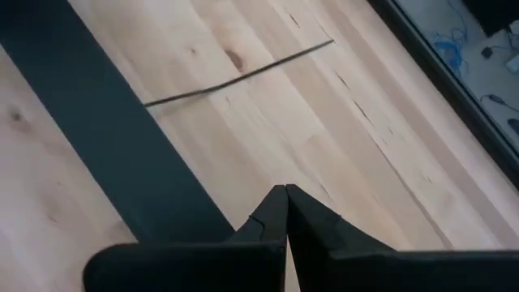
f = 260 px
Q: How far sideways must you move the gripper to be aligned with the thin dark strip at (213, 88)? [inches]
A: left by 2.0 inches
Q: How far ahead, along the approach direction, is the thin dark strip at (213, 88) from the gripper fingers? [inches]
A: 5.0 inches
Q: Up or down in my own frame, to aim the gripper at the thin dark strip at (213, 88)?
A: up
